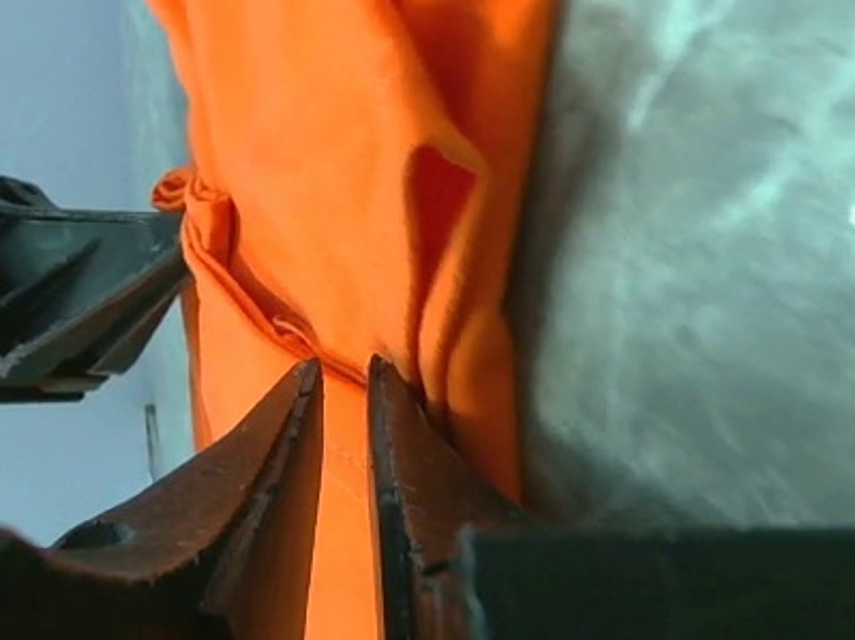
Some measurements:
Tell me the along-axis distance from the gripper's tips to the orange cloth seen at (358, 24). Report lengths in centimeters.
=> 1.6 centimeters
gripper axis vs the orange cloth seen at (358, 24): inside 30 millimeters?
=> Nope
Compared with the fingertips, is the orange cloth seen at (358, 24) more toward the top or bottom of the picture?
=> Top
